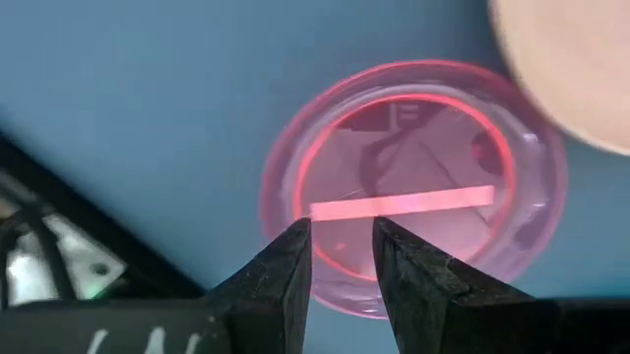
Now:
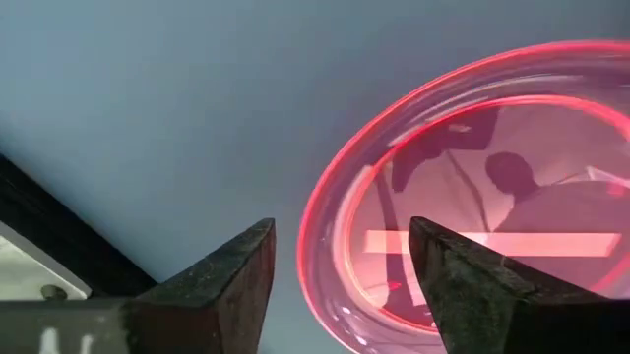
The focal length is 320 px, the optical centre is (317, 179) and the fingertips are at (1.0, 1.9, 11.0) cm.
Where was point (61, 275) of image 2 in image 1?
[105, 254]
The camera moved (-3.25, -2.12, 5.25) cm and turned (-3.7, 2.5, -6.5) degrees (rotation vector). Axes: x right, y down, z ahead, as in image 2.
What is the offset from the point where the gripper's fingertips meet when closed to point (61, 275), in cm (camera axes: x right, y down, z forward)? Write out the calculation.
Same point in image 1: (105, 254)
Lens distortion: small
Without the rotation = (105, 254) rotated by (3.7, -2.5, 6.5) degrees = (81, 209)
Parallax in y = 209 - 275 = -66 px
Pixels from centre = 209 - 179 = 30 px
Depth = (focal length * move down - pixels from centre * move ahead) / parallax = (320 * (-2.12) - 30 * 5.25) / (-66) = (-678.4 - 157.5) / (-66) = -835.9 / (-66) = 12.7 cm
Right of the camera: about -10.3 cm
Down from the camera: about 3.9 cm
Offset = (right, down, depth) - fingertips = (-10.3, 3.9, 12.7) - (1.0, 1.9, 11.0) = (-11.3, 2.0, 1.7) cm
Is that point where the fingertips would close? no
